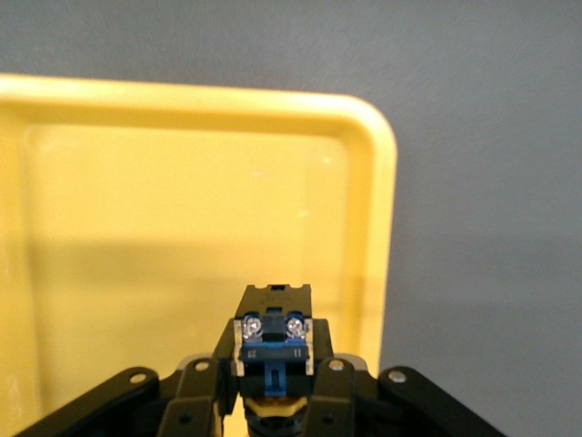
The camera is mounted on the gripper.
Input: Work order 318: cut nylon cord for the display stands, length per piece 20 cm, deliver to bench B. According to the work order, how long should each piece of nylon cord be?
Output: 20 cm
Input: How far away does the spot seen at (275, 339) sit from the point where this was shot, in metres? Roughly is fine.
Output: Approximately 0.12m.
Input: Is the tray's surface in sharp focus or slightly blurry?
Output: Slightly blurry
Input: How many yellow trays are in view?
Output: There is one yellow tray.
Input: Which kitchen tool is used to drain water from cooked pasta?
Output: A colander
Input: How long would a straight line from the spot seen at (275, 339) to the yellow tray seen at (182, 228) be, in metres? Roughly is fine.
Output: Approximately 0.15m.
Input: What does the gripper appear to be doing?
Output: Hovering over a tray
